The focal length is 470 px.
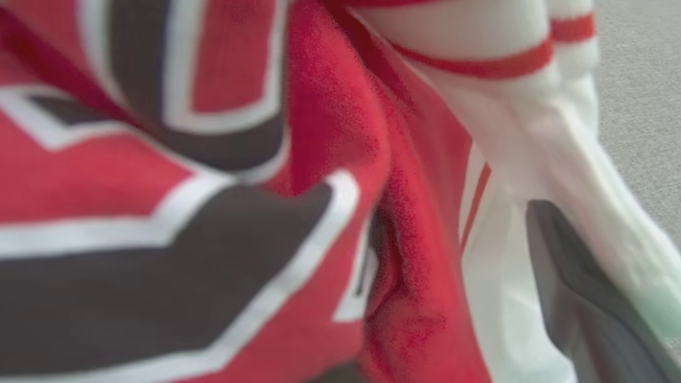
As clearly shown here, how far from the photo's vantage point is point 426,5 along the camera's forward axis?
6.5 centimetres

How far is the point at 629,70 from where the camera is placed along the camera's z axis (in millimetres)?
279

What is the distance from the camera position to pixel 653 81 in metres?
0.28

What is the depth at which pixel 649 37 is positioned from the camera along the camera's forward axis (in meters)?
0.32

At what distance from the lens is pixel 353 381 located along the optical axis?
145 millimetres

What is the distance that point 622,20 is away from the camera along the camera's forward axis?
32.8 cm

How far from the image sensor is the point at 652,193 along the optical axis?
21.1 cm
